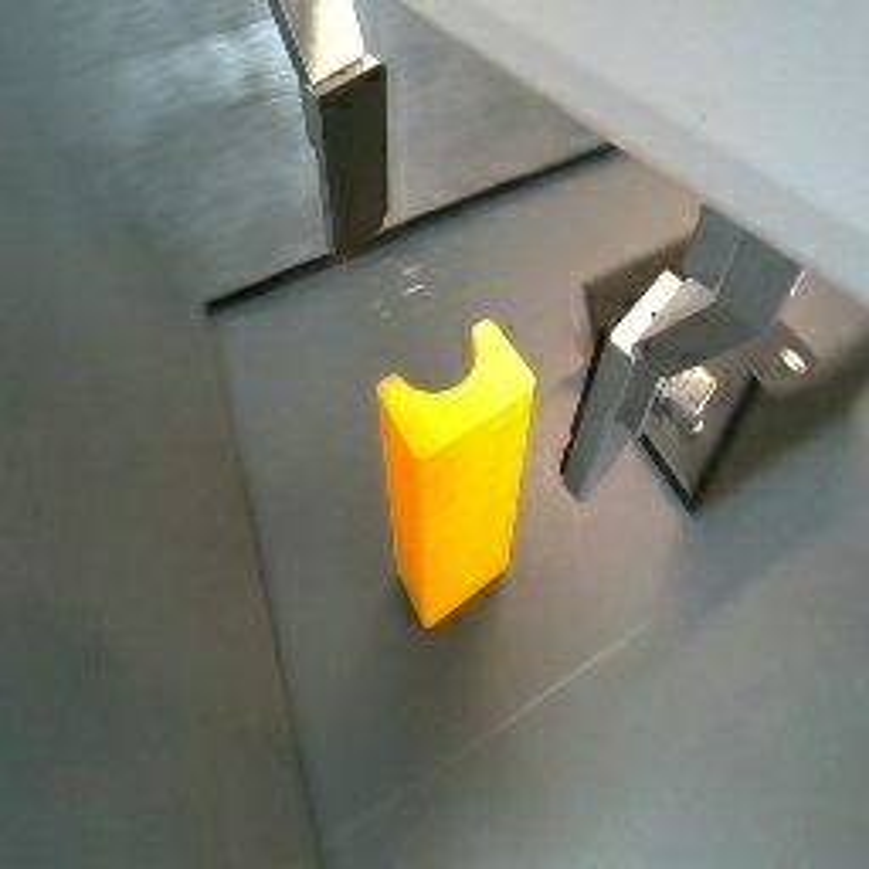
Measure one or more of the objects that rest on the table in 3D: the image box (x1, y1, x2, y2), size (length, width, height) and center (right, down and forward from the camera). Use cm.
yellow plastic block: [377, 319, 536, 628], [5.0, 3.1, 10.0], [0.8, 2.1, 21.9] cm

